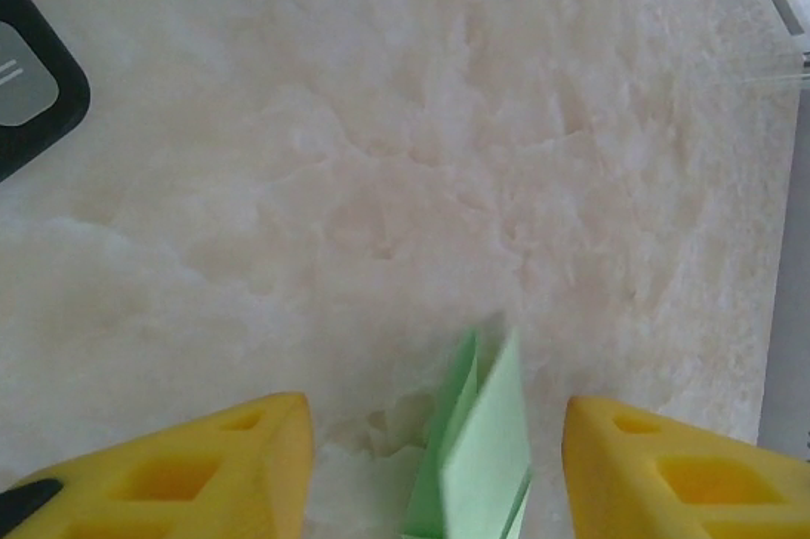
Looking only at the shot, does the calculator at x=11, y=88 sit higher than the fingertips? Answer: Yes.
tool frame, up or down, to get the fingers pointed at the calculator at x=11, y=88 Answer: Go up.
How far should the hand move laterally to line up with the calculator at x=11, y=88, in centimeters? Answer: That's 10.1 centimeters to the left.
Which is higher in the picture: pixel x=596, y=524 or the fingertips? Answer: In the picture, the fingertips appear higher than pixel x=596, y=524.
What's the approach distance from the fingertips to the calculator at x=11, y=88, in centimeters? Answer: Estimated 6.5 centimeters.
